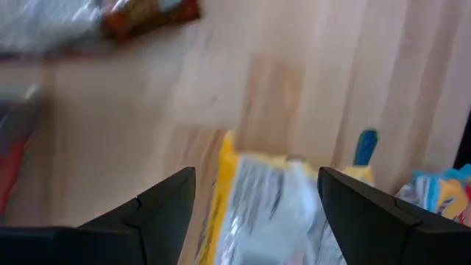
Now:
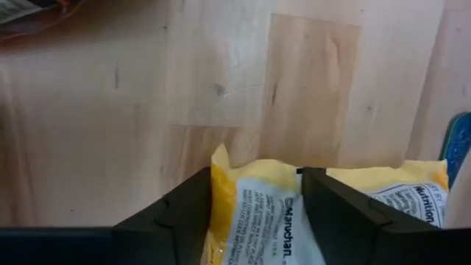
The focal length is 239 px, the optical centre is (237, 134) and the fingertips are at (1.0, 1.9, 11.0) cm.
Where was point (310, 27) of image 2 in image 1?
[275, 65]
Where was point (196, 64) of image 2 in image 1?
[200, 82]
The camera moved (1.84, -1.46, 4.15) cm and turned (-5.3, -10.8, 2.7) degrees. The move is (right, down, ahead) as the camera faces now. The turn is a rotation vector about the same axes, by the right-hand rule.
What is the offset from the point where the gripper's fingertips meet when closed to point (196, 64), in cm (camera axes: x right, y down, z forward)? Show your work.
Same point in image 1: (200, 82)
Lens distortion: small
Without the rotation = (200, 82) rotated by (5.3, 10.8, -2.7) degrees = (242, 60)
Disparity in x = 242 - 196 = 46 px
Pixels from centre = 242 - 237 = 5 px
Depth = (focal length * move right - pixels from centre * move ahead) / disparity = (239 * 1.84 - 5 * 4.15) / 46 = (439.76 - 20.75) / 46 = 419.01 / 46 = 9.1 cm
Right of the camera = (x - centre x) * depth / focal length = (196 - 237) * 9.1 / 239 = -1.6 cm
Down from the camera = (y - centre y) * depth / focal length = (64 - 134) * 9.1 / 239 = -2.7 cm
From the fingertips = (right, down, depth) - fingertips = (-1.6, -2.7, 9.1) - (1.0, 1.9, 11.0) = (-2.6, -4.6, -1.9) cm
Would the fingertips close on that exact spot? no
